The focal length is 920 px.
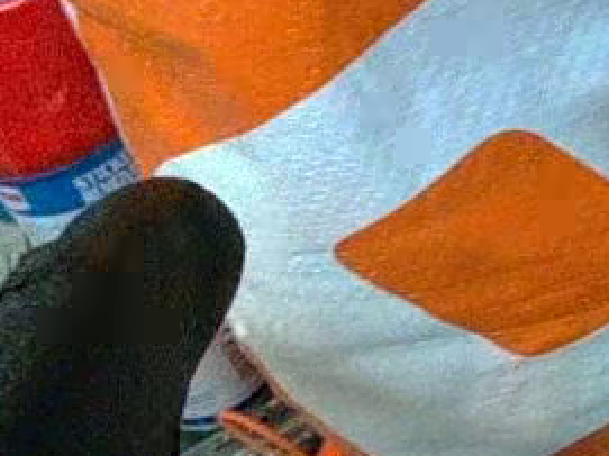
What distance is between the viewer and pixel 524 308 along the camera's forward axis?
0.665 ft

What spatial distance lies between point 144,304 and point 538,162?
116 millimetres

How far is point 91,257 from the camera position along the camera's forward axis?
0.269 feet

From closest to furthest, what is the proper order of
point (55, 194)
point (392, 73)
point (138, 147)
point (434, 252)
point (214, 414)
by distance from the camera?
1. point (392, 73)
2. point (434, 252)
3. point (138, 147)
4. point (55, 194)
5. point (214, 414)

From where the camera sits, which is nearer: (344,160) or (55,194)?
(344,160)

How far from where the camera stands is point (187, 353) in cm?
9.1

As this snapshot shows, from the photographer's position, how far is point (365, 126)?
176mm

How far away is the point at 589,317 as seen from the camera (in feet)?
0.674

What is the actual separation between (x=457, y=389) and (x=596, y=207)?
0.195 feet

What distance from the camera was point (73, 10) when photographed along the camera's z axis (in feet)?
0.640

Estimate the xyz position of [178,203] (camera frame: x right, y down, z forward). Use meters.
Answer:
(-0.013, -0.003, 0.096)

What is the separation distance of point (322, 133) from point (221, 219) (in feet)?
0.261

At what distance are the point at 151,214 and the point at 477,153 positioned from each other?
0.100m

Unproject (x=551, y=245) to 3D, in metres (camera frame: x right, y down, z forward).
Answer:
(0.053, 0.004, 0.192)

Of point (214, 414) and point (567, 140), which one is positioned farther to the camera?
point (214, 414)

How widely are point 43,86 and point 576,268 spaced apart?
5.90 inches

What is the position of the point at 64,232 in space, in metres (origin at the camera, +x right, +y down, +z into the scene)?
(-0.022, 0.000, 0.088)

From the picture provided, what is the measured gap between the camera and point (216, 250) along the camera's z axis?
100mm

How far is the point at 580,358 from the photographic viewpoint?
0.213 meters

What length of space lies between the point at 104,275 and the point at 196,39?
0.331 ft

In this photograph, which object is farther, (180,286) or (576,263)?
(576,263)

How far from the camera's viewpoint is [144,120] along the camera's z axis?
20.7cm

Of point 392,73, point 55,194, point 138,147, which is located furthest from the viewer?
point 55,194
